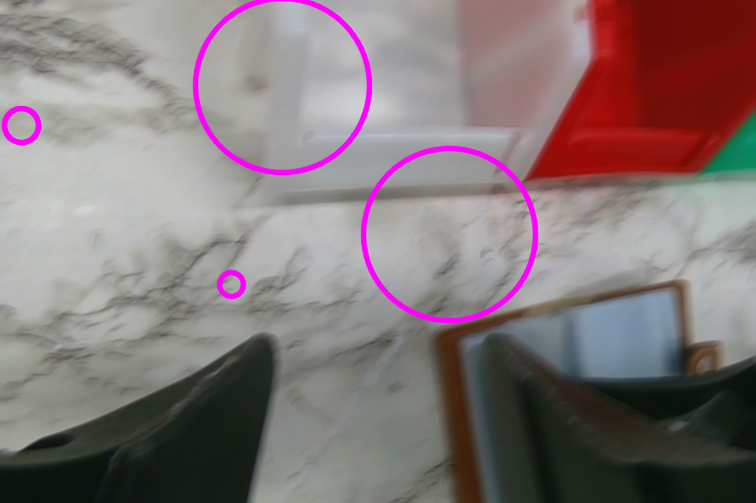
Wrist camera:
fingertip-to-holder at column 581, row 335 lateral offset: right: 4.1 in
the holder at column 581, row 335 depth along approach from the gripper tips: 3.1 in
